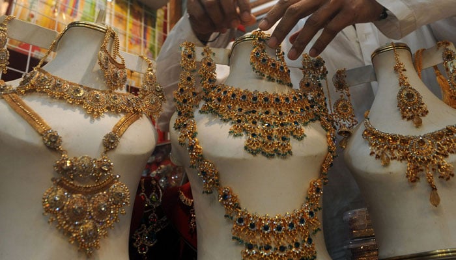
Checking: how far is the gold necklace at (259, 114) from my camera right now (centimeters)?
approx. 86.2 cm
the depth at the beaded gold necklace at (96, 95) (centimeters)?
approx. 84.3 cm
